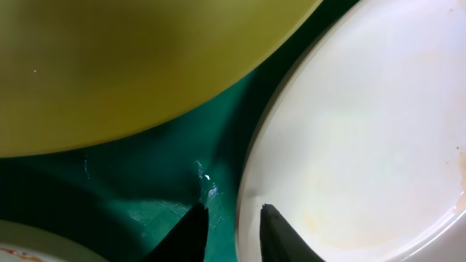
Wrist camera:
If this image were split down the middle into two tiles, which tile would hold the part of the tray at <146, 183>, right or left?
Left.

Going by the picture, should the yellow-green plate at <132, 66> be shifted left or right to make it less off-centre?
Right.

